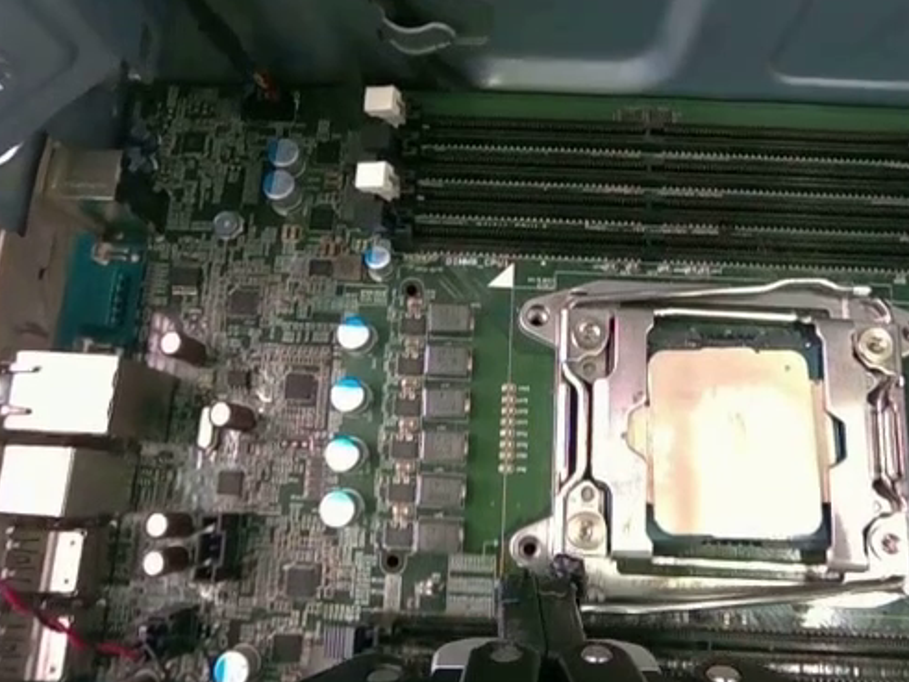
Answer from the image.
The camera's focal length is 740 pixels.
Is the cpu more than 2 centimetres in width?
Yep
Determine the distance from the cpu at pixel (734,442) to the green motherboard at pixel (274,423). Roughly is fine. Write numbers in words.
Eleven centimetres
What distance is the green motherboard from the camera at? Roughly is fine. Write numbers in words.
Eighteen centimetres
